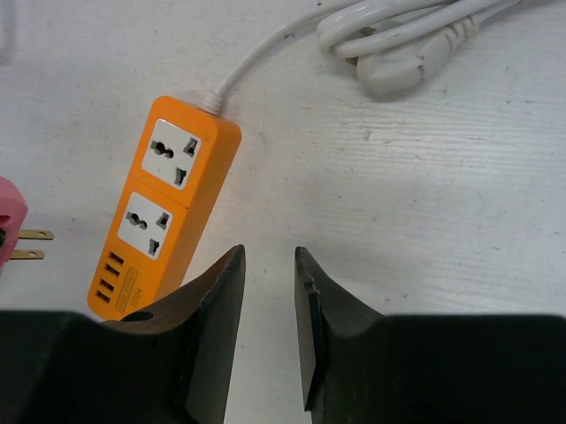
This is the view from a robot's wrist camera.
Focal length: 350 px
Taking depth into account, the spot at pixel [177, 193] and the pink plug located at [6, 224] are 86 millimetres apart.
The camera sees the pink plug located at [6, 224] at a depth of 143 millimetres.
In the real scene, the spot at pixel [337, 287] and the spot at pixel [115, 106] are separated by 232 millimetres, point to point.
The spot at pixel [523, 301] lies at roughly 187 millimetres from the camera.
